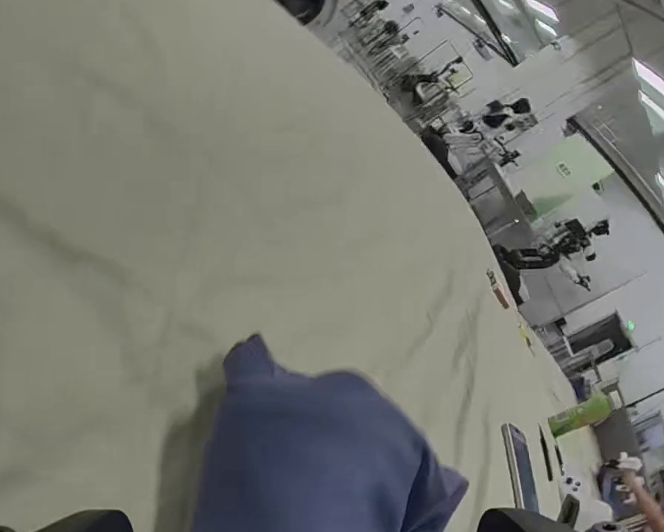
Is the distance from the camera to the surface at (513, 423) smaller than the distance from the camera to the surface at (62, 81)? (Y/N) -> N
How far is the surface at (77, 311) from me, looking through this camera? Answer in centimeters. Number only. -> 15.3
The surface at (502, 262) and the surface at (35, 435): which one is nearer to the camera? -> surface at (35, 435)
